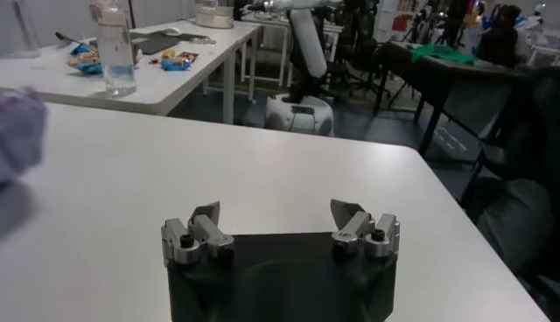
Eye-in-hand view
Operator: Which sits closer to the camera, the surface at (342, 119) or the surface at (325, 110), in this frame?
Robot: The surface at (325, 110).
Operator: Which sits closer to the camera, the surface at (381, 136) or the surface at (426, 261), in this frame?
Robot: The surface at (426, 261).
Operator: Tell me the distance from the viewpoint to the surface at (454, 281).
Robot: 0.33 m.
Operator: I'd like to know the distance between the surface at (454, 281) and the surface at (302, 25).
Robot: 2.02 m.
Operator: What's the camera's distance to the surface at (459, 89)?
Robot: 1.95 m.
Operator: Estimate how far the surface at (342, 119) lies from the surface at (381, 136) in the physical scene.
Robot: 0.46 m.
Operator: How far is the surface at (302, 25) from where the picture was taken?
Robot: 2.02 m.
